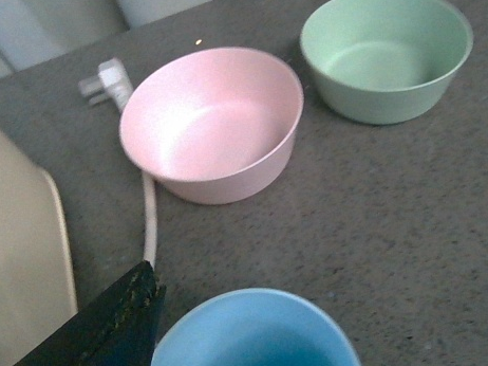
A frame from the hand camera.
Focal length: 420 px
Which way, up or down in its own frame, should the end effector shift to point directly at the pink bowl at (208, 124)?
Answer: Shift down.
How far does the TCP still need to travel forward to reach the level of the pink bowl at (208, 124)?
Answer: About 21.8 cm along the axis.
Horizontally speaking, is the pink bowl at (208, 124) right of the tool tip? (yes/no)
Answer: No
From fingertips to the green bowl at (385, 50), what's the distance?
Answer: The gap is 28.5 cm.
